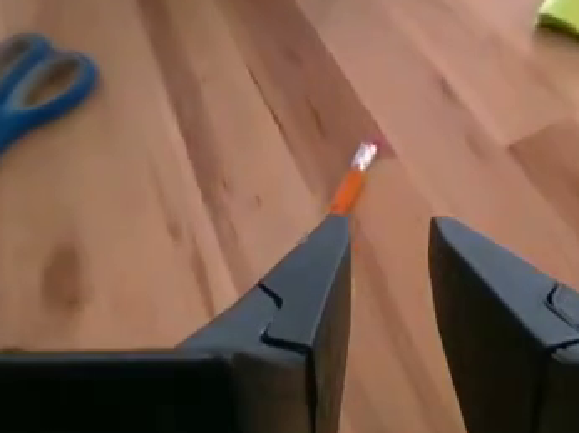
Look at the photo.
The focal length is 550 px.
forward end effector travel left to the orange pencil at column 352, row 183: 12.4 cm
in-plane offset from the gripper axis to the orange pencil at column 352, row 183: Left: 0.8 cm and down: 4.5 cm
